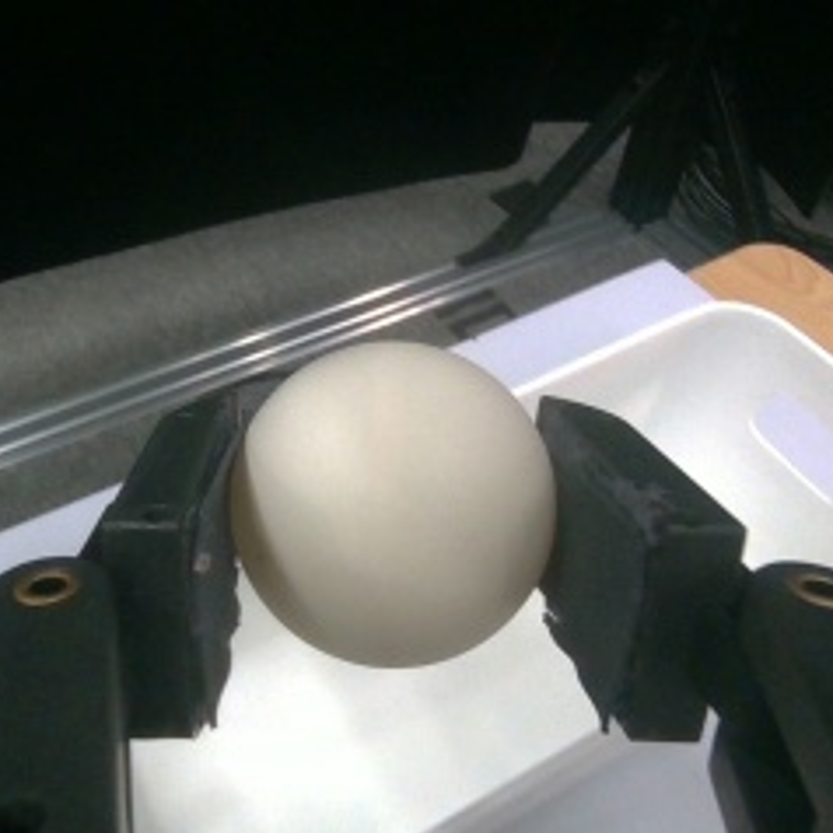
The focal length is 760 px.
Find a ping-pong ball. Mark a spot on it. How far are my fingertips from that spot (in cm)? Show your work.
Where the fingertips would meet: at (370, 463), depth ≈ 11.2 cm
Ping-pong ball: at (390, 498), depth ≈ 8.2 cm
Forward = object depth - fingertip depth = 8.2 - 11.2 = -3.0 cm
Right of the fingertips ≈ 0.0 cm
Down from the fingertips ≈ 0.2 cm
Straight-line distance = √(forward² + right² + down²) = √((-3.0)² + 0.0² + 0.2²) = 3.0 cm
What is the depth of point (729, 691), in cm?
6.9
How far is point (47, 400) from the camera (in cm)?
120.9
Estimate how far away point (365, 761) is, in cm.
25.6
